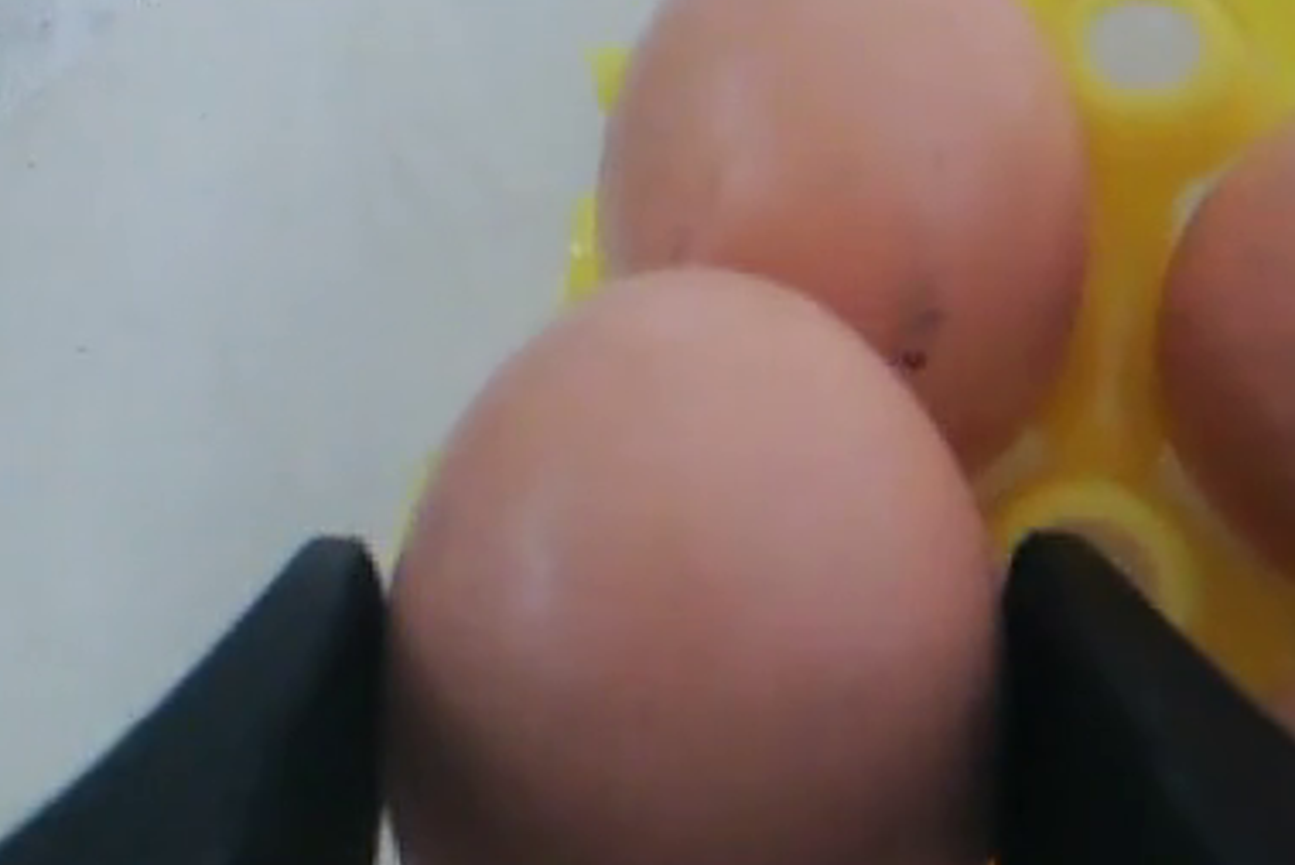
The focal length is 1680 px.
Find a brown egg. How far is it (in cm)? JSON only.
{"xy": [695, 630], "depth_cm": 9.4}
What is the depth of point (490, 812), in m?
0.097
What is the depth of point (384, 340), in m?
0.202
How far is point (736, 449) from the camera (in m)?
0.099
